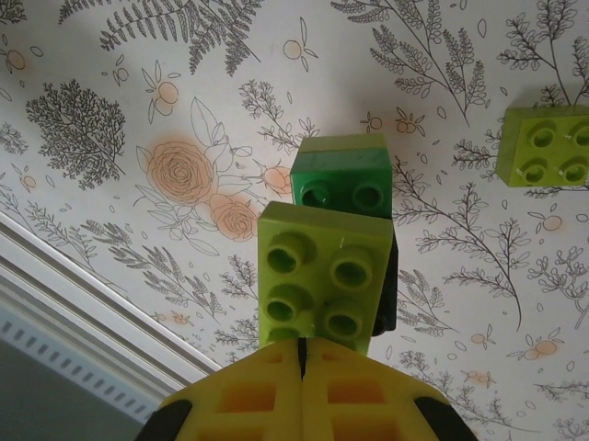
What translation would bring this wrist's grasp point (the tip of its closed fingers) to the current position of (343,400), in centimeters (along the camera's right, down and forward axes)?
(0.8, 0.1, -2.1)

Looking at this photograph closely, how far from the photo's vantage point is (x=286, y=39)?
16.3 cm

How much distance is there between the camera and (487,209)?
0.621 feet

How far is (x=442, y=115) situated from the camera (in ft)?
0.556

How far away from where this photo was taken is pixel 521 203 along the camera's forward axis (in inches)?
7.29

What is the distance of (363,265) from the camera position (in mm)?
81

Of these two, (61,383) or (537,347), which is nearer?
(537,347)

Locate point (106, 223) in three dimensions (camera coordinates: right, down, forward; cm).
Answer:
(-12.2, 0.2, 22.8)

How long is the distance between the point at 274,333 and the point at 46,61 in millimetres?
187

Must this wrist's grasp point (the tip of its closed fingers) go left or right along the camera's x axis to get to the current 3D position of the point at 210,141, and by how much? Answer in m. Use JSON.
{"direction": "left", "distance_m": 0.048}

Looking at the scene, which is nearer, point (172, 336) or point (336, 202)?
point (336, 202)

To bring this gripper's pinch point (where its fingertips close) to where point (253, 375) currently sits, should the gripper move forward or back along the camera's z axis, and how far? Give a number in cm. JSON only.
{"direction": "back", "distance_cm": 2.1}

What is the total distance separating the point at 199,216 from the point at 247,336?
100mm

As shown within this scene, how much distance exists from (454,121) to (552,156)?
44 millimetres

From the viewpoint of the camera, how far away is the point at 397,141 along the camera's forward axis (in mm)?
178

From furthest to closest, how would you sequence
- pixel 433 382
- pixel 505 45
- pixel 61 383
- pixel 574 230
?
pixel 61 383 > pixel 433 382 > pixel 574 230 > pixel 505 45

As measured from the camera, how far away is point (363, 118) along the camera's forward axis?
6.90 inches

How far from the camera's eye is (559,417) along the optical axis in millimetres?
259

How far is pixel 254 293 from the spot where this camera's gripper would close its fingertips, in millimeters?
150

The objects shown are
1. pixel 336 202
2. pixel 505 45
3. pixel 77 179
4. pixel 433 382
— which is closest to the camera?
pixel 336 202

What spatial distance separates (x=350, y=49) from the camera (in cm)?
16.1

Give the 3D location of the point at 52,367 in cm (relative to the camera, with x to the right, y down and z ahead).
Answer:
(-21.6, 13.1, 31.4)

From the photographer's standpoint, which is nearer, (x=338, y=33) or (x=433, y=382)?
(x=338, y=33)

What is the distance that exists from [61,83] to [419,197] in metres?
0.198

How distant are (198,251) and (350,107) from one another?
128 mm

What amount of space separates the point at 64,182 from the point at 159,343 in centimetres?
13.9

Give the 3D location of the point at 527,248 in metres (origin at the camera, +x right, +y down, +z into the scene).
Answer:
(0.128, 0.016, 0.197)
